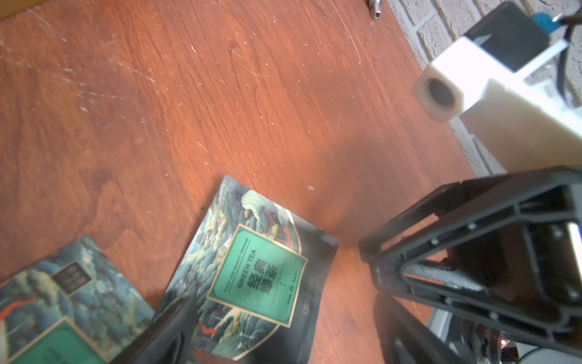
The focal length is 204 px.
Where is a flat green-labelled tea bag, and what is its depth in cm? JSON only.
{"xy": [257, 274], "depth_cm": 12.3}
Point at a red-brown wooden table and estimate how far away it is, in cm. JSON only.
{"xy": [188, 110], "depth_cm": 13.1}
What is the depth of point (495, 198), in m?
0.092
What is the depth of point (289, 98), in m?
0.184
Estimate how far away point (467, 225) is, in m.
0.095
